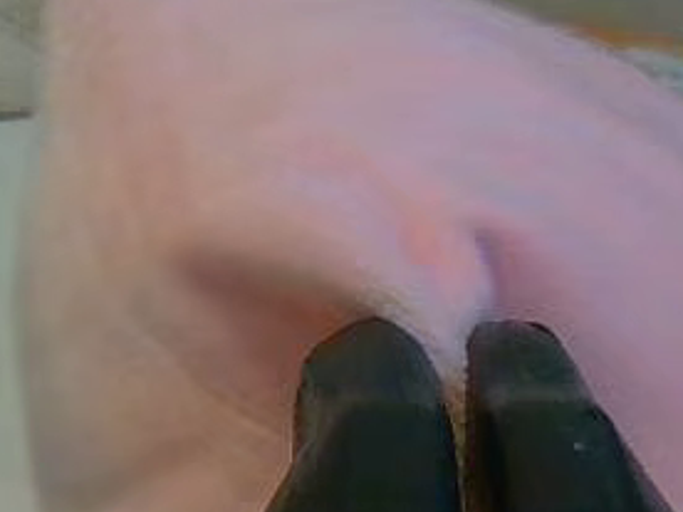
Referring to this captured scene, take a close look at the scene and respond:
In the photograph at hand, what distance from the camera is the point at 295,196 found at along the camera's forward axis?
0.384 ft

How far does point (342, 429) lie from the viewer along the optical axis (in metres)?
0.076

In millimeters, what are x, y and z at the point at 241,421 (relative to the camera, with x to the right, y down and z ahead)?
(-12, 20, 121)

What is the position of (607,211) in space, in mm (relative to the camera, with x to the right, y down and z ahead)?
(35, -6, 133)

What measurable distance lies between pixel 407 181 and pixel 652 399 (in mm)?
40

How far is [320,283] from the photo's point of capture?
109 mm

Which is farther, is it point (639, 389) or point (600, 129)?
point (600, 129)

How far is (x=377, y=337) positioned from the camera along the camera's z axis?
9.3 centimetres

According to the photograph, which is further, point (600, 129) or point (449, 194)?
point (600, 129)

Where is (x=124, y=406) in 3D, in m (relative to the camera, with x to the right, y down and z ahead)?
(-0.028, 0.020, 0.134)

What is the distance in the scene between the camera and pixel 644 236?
0.441 ft

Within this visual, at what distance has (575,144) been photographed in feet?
0.493

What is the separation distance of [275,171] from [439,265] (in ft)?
0.086

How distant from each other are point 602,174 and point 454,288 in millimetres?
46

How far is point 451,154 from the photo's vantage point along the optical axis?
0.131m

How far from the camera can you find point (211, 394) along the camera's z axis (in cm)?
12.4

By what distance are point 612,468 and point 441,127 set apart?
0.250ft

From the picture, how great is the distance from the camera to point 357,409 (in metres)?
0.078

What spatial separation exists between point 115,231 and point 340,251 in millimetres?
44
